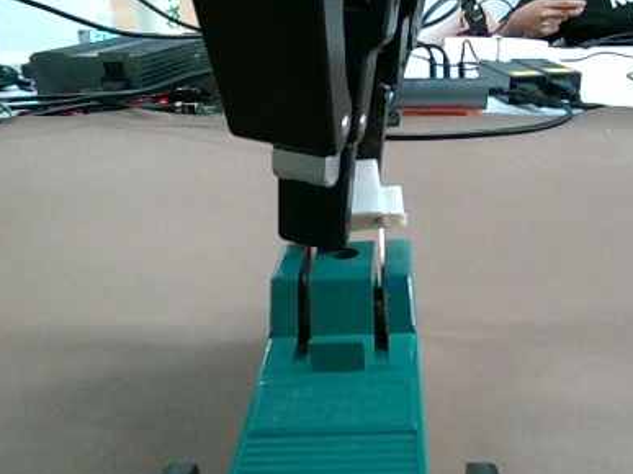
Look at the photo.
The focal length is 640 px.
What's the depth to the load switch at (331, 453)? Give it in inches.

5 inches

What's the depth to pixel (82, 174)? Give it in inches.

19 inches

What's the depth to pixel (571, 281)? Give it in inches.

11 inches

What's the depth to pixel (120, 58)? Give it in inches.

28 inches

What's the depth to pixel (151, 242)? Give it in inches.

14 inches

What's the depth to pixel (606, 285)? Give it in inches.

11 inches

